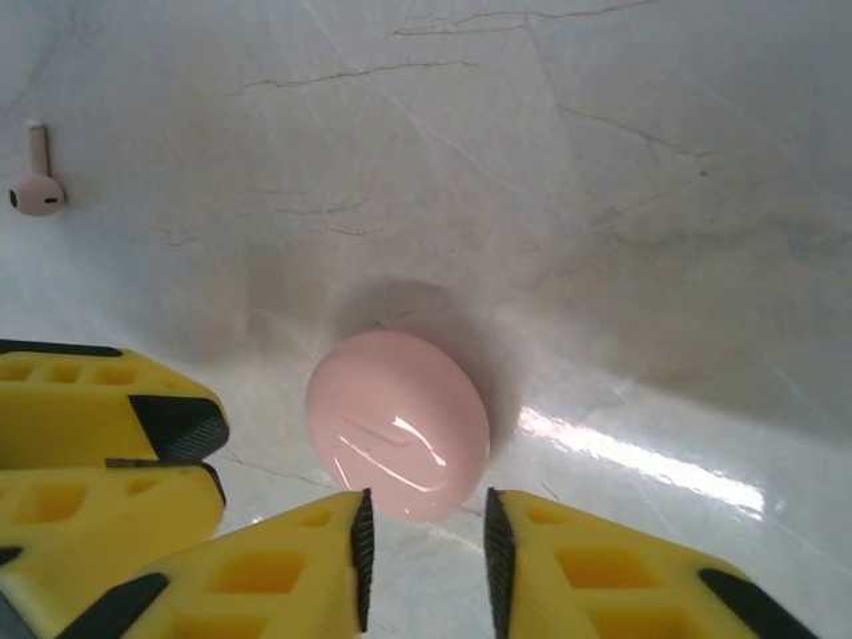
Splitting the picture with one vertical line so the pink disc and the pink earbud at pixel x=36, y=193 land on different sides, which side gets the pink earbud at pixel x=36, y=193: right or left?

Left

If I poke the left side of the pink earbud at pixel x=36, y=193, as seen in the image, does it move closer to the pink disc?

Yes

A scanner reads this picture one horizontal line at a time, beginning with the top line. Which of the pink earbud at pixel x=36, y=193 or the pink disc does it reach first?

The pink earbud

